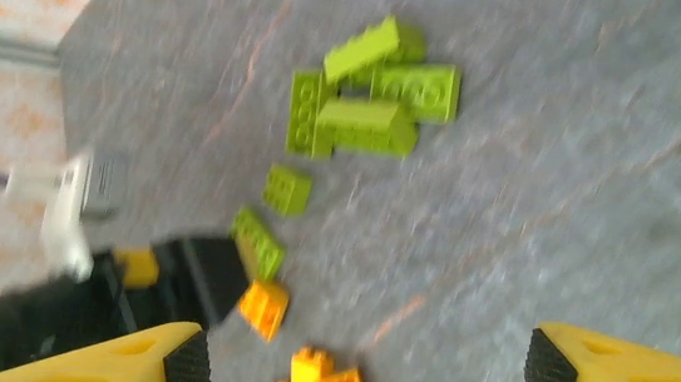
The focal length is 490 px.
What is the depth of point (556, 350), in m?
0.080
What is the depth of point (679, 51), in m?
0.234
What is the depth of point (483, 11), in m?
0.301
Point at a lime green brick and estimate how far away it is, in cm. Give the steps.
Pixel: (428, 88)
Edge pixels: (412, 117), (417, 66)
Span in pixels = sqrt((417 - 412)^2 + (117 - 66)^2) = 51 px
Actual span: about 3.3 cm
Depth = focal length * actual span / span in pixels = 490 * 3.3 / 51 = 31.7 cm
